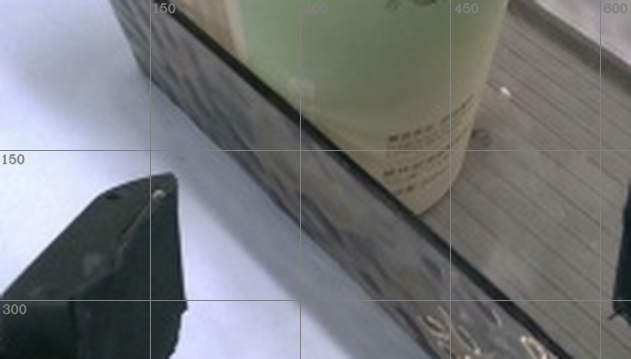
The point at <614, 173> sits 242 mm from the camera.
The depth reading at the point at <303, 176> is 195 mm.
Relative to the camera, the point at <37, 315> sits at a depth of 66 mm.
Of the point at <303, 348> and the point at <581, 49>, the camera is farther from the point at <581, 49>.
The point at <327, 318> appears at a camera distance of 221 mm.
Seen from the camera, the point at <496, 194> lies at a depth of 240 mm.
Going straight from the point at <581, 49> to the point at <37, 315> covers 257 mm.
